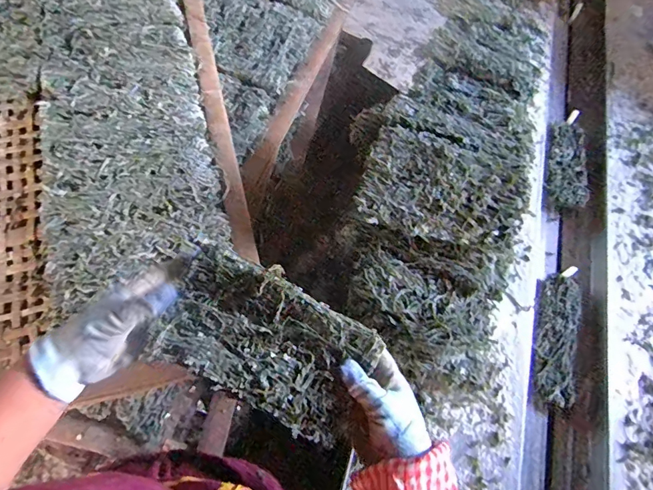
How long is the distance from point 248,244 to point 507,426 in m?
0.42

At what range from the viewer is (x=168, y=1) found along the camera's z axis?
2.458ft

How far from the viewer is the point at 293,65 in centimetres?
80.0

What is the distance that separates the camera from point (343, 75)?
3.309ft

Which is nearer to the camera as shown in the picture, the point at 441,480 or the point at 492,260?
the point at 441,480

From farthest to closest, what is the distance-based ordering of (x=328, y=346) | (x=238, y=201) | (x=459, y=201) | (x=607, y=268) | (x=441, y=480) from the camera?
1. (x=607, y=268)
2. (x=238, y=201)
3. (x=459, y=201)
4. (x=328, y=346)
5. (x=441, y=480)

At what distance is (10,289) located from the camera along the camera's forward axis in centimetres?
53.2

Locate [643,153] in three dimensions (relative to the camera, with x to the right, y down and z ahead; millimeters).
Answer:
(611, -177, 834)

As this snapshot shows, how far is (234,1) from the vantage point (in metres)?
0.84

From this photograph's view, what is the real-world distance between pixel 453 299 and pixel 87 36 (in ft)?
2.27

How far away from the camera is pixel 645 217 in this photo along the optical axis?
0.76m

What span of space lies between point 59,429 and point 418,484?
48.3cm

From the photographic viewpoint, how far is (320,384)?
0.43m

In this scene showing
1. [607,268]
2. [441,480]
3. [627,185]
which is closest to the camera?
[441,480]

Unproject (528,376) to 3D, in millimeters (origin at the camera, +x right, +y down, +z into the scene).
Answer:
(286, 186, 614)

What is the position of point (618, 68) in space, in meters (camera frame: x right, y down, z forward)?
(0.650, -0.393, 0.964)

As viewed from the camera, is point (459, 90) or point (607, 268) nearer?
point (607, 268)

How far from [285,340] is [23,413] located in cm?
23.3

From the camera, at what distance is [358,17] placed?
245.2cm

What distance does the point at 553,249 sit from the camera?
2.467 ft

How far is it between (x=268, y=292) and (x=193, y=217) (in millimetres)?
193

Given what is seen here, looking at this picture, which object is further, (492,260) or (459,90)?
(459,90)

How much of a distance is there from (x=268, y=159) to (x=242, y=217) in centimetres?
14.5
